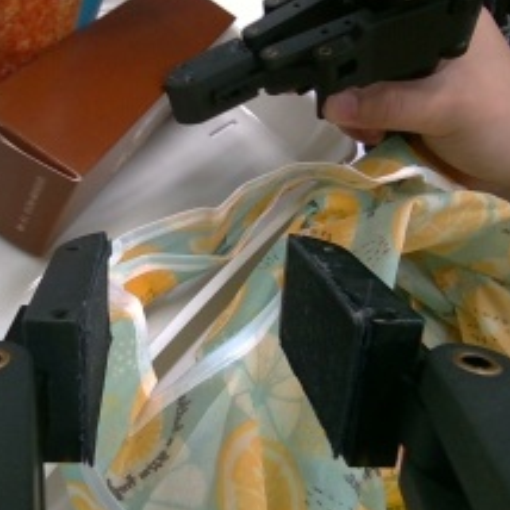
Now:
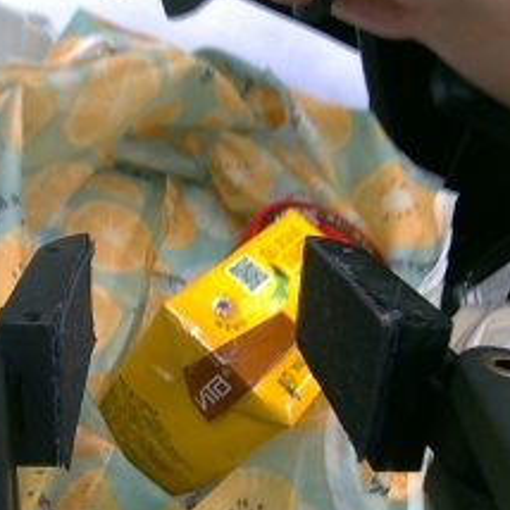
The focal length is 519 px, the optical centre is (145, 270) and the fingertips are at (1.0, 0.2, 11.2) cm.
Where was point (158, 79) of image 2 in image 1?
[484, 220]
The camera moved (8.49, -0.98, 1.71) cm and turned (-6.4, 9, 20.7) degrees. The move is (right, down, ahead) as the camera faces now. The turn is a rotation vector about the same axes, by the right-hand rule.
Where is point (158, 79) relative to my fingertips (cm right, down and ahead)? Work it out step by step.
Same point in image 1: (484, 220)
Lens distortion: small
Without the rotation = (484, 220) rotated by (6.4, -9, -20.7) degrees = (341, 71)
Parallax in x = 341 - 158 = 183 px
Pixels from centre = 341 - 145 = 196 px
Depth = (focal length * move right - pixels from centre * move ahead) / parallax = (519 * 8.49 - 196 * 1.71) / 183 = (4406.31 - 335.16) / 183 = 4071.15 / 183 = 22.2 cm
Right of the camera = (x - centre x) * depth / focal length = (158 - 145) * 22.2 / 519 = 0.6 cm
Down from the camera = (y - centre y) * depth / focal length = (79 - 270) * 22.2 / 519 = -8.2 cm
From the fingertips = (right, down, depth) - fingertips = (0.6, -8.2, 22.2) - (1.0, 0.2, 11.2) = (-0.4, -8.4, 11.0) cm
Between the fingers? no
